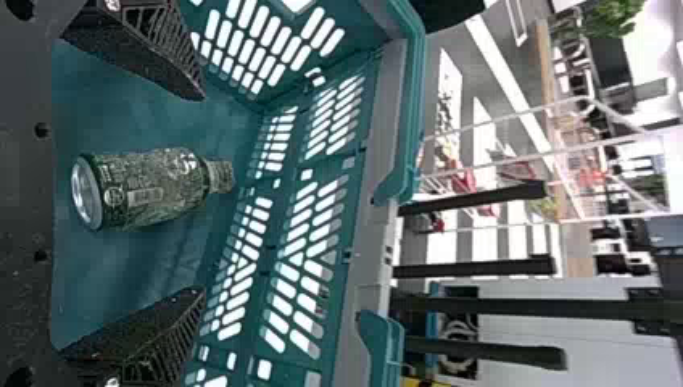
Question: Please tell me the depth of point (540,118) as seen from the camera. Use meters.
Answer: 5.439 m

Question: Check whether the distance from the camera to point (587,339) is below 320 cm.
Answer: Yep

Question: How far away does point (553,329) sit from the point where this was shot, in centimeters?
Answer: 164.0 cm

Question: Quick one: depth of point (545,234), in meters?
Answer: 4.687 m

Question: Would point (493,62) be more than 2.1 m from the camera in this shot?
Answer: Yep

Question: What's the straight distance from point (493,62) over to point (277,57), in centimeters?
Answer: 440.5 cm

